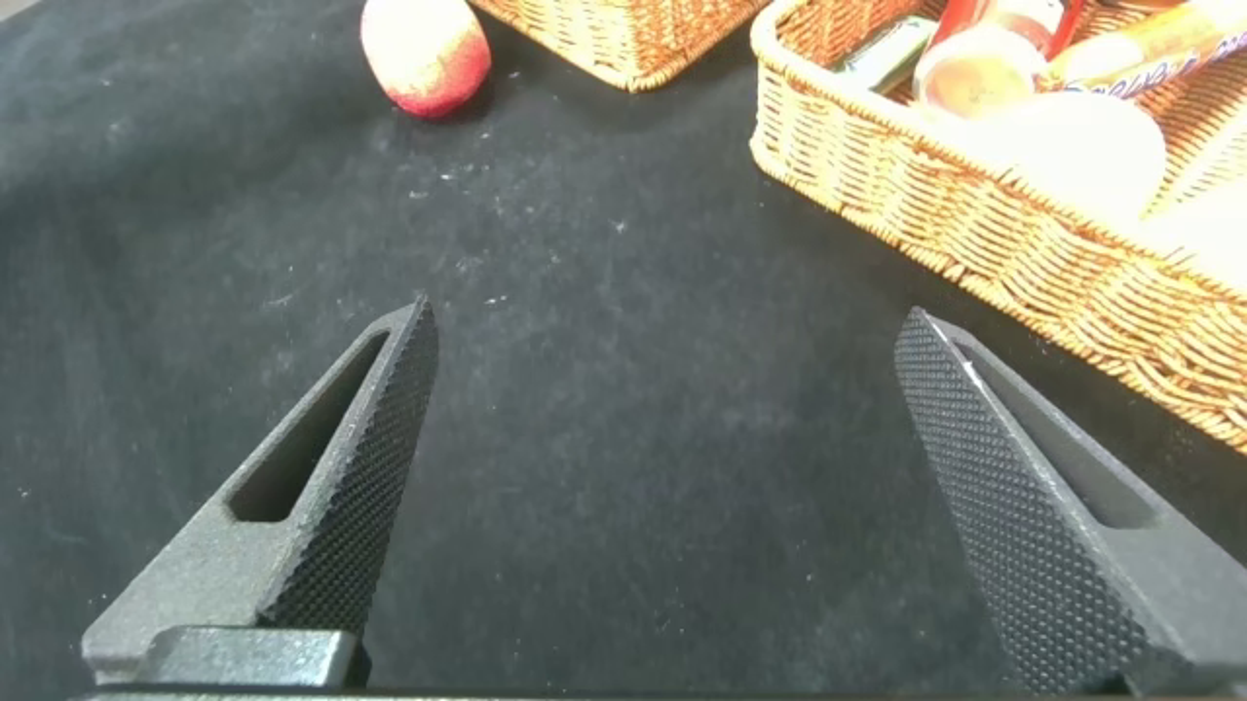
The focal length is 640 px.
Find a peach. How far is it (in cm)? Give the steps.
Location: (425, 53)
Opposite edges: (367, 58), (491, 58)
Apparent size = 491 − 367 = 124 px
Actual size ≈ 7.1 cm
Distance from the camera = focal length × actual size / apparent size = 640 × 7.1 / 124 = 36.6 cm
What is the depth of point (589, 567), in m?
0.243
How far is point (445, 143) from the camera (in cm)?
38.4
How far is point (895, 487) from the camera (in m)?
0.238
